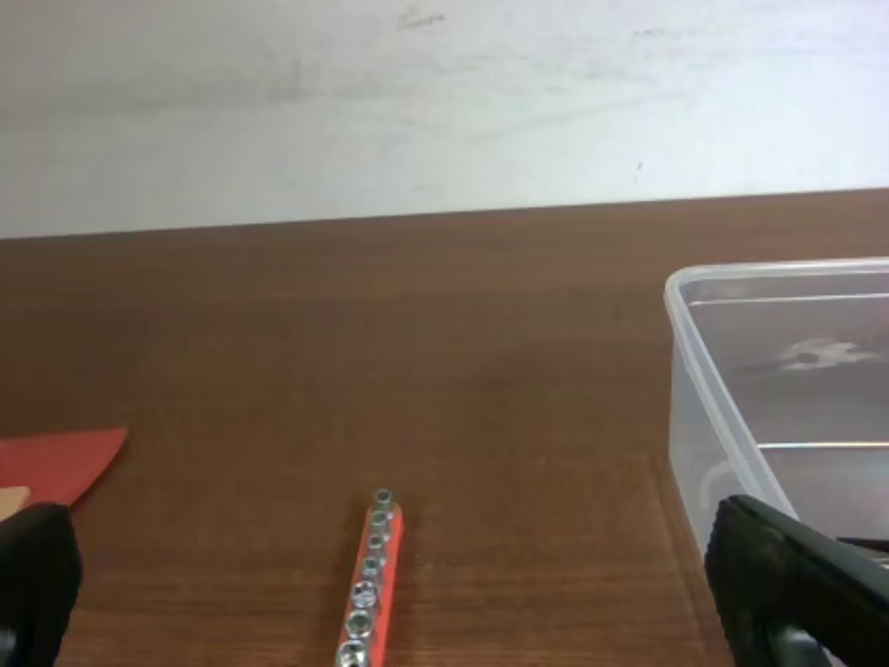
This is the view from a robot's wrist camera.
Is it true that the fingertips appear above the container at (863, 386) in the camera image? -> No.
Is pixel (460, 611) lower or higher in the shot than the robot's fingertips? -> In the shot, pixel (460, 611) appears lower than the robot's fingertips.
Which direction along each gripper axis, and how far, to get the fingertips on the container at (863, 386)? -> You'd move 8.8 in to the right, 4.1 in down and 7.7 in forward.
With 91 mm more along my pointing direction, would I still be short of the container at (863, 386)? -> yes
